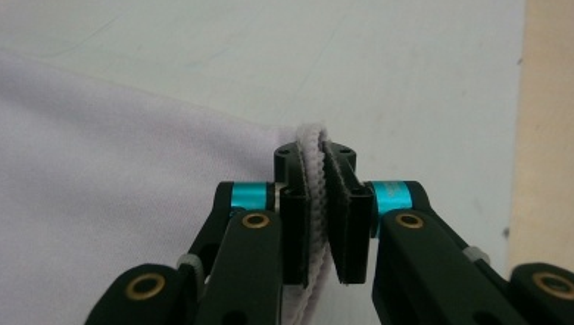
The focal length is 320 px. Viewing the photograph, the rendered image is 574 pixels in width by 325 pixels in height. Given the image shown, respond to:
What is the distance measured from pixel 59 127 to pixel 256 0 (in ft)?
0.628

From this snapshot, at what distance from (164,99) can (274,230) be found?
0.153 m

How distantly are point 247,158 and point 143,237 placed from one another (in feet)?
0.204

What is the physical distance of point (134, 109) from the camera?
7.51 inches

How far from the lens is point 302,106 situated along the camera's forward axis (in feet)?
0.646

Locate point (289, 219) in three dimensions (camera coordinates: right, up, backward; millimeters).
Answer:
(0, -14, -79)

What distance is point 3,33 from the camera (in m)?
0.298

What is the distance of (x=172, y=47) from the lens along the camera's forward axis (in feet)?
0.828

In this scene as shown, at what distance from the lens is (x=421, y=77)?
20.3 centimetres

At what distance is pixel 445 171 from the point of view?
0.160 m

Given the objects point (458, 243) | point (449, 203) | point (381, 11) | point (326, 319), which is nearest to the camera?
point (458, 243)

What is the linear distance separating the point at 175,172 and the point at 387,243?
0.128 meters

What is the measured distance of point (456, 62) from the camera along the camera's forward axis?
0.686ft

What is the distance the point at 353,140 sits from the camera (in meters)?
0.177

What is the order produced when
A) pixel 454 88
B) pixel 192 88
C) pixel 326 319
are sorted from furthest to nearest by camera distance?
pixel 192 88, pixel 454 88, pixel 326 319

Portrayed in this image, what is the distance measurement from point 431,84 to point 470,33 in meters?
0.065

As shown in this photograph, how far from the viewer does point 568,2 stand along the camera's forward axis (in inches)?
10.68

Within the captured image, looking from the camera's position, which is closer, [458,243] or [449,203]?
[458,243]

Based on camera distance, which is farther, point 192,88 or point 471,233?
point 192,88

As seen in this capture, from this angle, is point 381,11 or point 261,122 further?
point 381,11

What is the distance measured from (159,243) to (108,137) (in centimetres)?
8.4

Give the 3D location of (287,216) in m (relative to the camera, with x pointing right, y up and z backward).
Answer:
(0.000, -0.013, -0.079)

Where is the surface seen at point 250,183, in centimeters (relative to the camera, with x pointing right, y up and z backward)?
(-1.0, -0.5, -8.5)
